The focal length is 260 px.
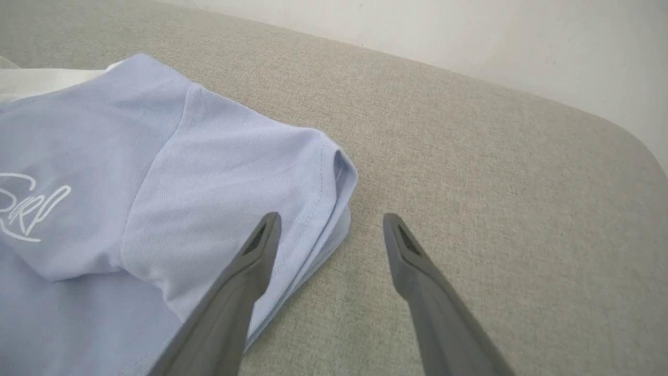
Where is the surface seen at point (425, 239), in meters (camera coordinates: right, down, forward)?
(0.069, 0.039, 0.190)

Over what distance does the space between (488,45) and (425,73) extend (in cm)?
19.6

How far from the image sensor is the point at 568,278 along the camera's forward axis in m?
0.189

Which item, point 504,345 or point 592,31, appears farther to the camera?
point 592,31

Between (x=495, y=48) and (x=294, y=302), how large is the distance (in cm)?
49.5

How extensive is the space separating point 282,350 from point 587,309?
0.219m

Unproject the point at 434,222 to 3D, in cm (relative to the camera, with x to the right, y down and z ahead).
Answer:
(7.9, 2.7, 19.8)

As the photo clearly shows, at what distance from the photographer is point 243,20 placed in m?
0.353

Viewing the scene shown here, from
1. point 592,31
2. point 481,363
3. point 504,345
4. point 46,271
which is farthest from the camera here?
point 592,31

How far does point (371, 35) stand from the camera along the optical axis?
0.464 meters

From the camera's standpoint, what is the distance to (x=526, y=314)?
172mm

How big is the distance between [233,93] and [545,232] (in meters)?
0.304

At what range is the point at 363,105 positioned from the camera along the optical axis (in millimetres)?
263

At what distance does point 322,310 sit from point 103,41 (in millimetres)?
379

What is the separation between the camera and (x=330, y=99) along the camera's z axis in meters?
0.262

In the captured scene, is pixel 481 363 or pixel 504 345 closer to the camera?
pixel 481 363

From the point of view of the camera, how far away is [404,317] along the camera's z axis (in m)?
0.164

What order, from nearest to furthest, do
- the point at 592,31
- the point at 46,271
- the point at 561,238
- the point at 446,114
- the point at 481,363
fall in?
1. the point at 481,363
2. the point at 46,271
3. the point at 561,238
4. the point at 446,114
5. the point at 592,31

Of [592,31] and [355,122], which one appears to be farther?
[592,31]

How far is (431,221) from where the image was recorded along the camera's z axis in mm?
199

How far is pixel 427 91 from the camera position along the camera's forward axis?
29.5 cm

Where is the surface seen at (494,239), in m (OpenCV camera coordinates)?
(0.125, 0.040, 0.197)

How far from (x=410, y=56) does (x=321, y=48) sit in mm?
228
